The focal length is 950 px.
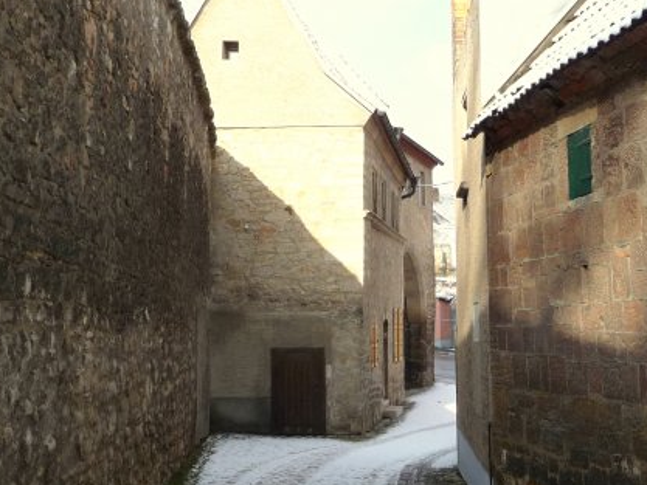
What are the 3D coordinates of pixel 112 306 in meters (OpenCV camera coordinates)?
(-1.71, 0.52, 7.68)

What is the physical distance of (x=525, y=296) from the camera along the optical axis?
814 cm

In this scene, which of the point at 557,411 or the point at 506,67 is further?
the point at 506,67

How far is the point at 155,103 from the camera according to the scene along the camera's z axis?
971 centimetres

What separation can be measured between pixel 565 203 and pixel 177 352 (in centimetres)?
643

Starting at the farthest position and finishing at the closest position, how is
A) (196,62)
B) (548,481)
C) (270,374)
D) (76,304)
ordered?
(270,374), (196,62), (548,481), (76,304)

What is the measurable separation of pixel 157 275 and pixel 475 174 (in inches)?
152

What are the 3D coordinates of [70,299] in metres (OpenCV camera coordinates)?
(-1.66, 0.38, 6.21)

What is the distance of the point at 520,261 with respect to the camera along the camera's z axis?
27.0 feet

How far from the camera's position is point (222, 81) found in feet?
63.3

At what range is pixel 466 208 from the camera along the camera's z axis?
13027mm

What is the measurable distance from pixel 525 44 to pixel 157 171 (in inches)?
162

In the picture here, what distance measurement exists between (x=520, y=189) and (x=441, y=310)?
4379 cm

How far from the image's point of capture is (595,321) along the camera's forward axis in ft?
22.7

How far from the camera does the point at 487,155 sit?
9.06 m

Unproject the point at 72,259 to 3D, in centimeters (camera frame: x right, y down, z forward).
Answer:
(-166, 11, 622)

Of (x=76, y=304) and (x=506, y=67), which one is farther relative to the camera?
(x=506, y=67)

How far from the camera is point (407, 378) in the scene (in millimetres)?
30554

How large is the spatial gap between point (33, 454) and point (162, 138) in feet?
18.2

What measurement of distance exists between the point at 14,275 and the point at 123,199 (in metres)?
3.11

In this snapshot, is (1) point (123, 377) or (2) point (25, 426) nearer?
(2) point (25, 426)

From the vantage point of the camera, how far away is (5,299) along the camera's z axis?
4.81m

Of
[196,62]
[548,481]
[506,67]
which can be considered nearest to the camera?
[548,481]
